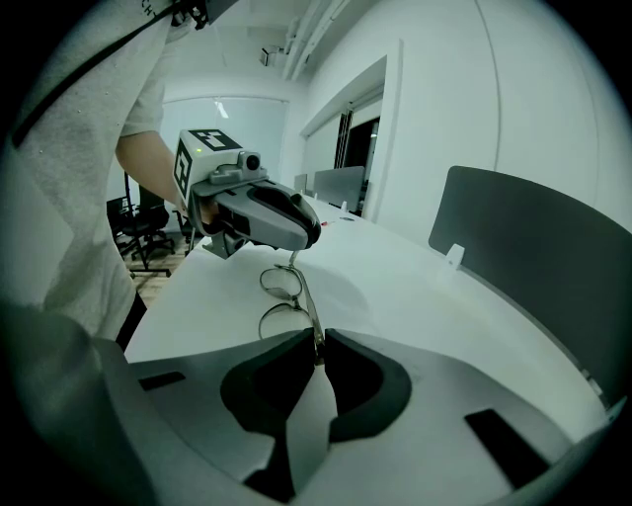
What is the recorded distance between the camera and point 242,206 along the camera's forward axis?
128 millimetres

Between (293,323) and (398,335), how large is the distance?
111 mm

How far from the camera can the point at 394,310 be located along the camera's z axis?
171mm

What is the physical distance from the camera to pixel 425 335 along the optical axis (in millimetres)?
136

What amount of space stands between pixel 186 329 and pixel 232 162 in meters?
0.18

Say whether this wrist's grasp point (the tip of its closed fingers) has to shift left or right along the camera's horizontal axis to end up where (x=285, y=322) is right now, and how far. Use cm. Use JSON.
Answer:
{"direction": "left", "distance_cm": 2.6}

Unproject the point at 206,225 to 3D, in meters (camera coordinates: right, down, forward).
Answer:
(-0.128, -0.034, 0.147)

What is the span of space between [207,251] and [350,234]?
36.5 centimetres

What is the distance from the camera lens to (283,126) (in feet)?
6.77

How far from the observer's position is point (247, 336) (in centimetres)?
12.1

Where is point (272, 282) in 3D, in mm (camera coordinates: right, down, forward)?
(-63, 36, 197)

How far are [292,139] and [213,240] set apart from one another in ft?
9.40

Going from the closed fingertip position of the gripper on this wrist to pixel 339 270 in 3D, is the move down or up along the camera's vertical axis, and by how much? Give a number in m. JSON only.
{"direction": "up", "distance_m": 0.029}

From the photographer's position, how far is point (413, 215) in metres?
0.55

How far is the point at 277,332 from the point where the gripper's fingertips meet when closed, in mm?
45

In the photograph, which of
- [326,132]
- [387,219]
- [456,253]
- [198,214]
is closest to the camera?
[198,214]

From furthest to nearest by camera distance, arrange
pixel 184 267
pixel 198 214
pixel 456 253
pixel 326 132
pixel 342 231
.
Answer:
pixel 326 132 → pixel 342 231 → pixel 456 253 → pixel 184 267 → pixel 198 214

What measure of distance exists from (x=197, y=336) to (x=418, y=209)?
0.71 m

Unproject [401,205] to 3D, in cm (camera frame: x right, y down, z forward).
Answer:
(37.1, -22.7, 60.3)

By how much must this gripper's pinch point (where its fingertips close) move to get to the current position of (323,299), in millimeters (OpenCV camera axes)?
(13, 1, 73)

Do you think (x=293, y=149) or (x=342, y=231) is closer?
(x=342, y=231)

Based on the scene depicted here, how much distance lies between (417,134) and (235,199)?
29.31 inches

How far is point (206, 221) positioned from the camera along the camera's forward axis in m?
0.14

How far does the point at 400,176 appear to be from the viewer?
0.58 meters

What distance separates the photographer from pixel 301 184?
6.074 feet

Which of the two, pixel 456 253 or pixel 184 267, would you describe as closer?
pixel 184 267
